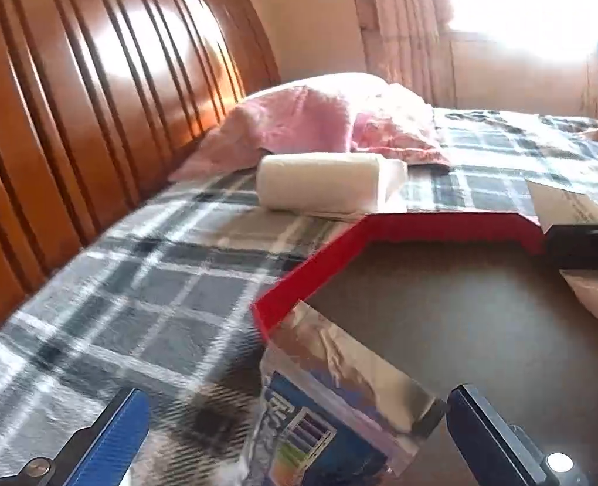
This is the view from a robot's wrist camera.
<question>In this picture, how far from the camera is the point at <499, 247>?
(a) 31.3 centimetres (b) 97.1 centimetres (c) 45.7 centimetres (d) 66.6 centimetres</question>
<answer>(a) 31.3 centimetres</answer>
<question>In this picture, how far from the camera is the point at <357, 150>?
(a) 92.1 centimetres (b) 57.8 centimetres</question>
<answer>(b) 57.8 centimetres</answer>
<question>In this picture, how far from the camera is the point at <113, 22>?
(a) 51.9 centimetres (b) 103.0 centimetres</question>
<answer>(a) 51.9 centimetres</answer>
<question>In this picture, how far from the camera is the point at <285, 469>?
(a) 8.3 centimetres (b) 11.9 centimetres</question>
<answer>(b) 11.9 centimetres</answer>
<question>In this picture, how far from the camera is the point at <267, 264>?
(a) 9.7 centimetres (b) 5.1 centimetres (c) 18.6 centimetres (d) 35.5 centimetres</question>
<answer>(d) 35.5 centimetres</answer>
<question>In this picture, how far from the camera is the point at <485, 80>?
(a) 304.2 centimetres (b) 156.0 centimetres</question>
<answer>(b) 156.0 centimetres</answer>
